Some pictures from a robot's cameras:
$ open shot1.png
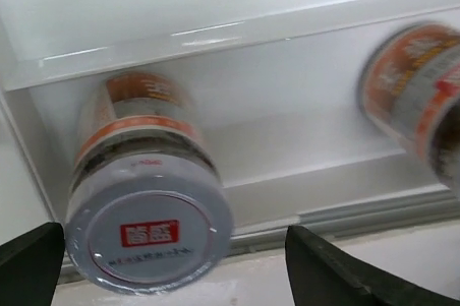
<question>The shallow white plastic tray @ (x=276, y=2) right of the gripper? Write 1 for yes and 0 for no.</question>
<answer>1</answer>
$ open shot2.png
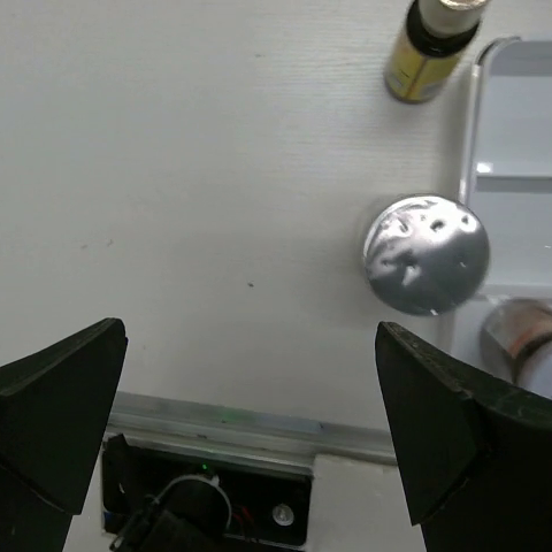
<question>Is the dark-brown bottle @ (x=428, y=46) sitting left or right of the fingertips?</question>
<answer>right</answer>
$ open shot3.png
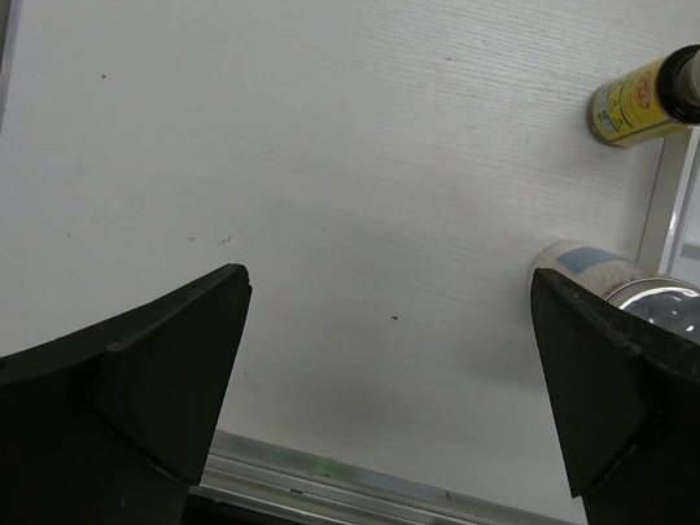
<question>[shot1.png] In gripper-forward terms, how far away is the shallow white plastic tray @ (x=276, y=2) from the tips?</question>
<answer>112 millimetres</answer>
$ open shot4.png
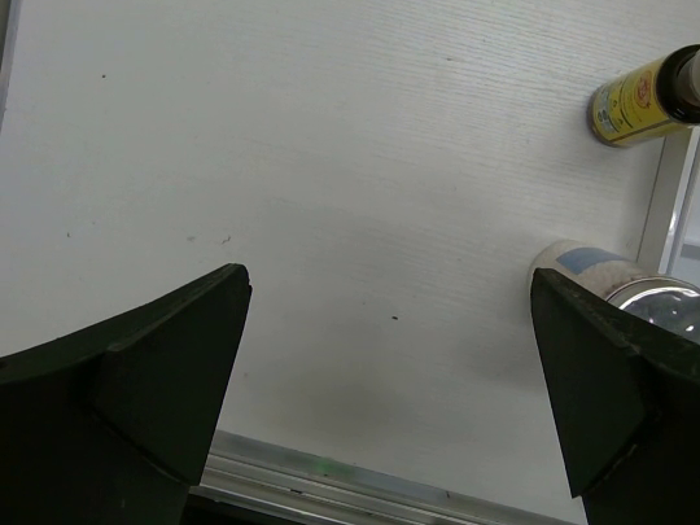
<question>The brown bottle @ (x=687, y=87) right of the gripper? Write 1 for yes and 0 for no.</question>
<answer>1</answer>
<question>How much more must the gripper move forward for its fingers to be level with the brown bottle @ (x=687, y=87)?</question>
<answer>99 millimetres</answer>
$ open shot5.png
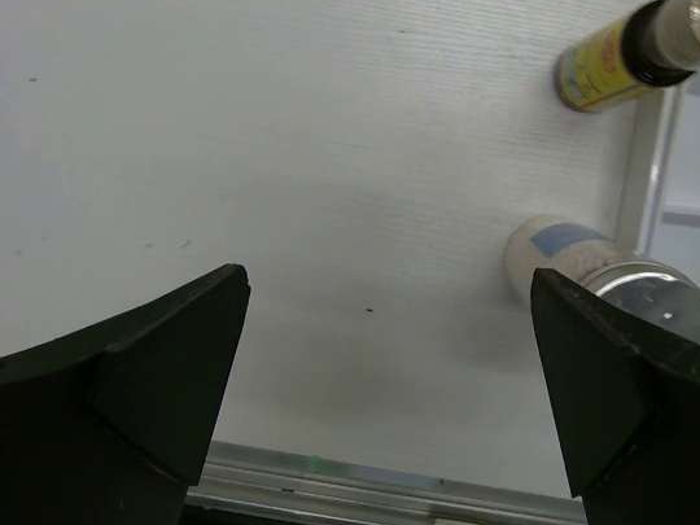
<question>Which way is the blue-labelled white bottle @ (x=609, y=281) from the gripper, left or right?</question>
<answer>right</answer>
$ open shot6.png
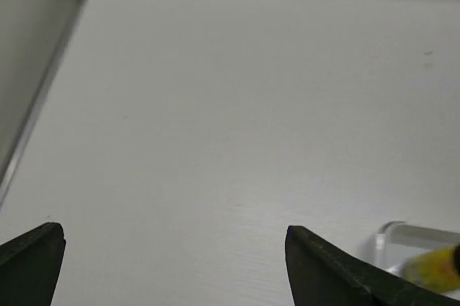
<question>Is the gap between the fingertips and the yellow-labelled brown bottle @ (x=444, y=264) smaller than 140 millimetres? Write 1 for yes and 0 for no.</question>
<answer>0</answer>
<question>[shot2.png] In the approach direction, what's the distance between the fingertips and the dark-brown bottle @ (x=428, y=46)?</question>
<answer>152 millimetres</answer>
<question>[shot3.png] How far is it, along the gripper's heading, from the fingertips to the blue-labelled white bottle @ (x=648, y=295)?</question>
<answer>21 millimetres</answer>
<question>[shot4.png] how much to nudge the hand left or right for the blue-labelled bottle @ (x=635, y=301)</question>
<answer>94 millimetres to the right</answer>
